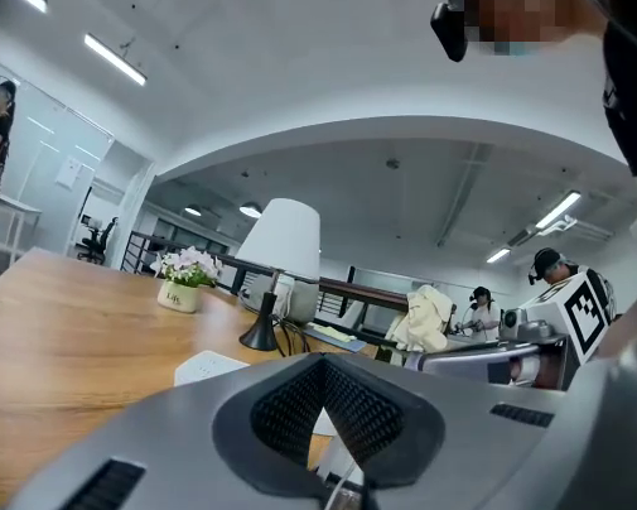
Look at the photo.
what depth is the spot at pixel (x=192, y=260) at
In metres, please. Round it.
0.48 m
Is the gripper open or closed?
The gripper looks closed or nearly closed, with its jaws meeting at the far end.
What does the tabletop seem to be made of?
Wood, or a wood-look laminate
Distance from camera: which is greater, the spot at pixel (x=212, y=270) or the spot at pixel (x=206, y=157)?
the spot at pixel (x=206, y=157)
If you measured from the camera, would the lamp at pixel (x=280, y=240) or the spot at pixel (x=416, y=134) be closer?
the lamp at pixel (x=280, y=240)
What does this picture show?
A gripper's-eye view of a wooden table with a lamp and a small pot of flowers in a white-walled room, with several people around and some of them wearing headgear.
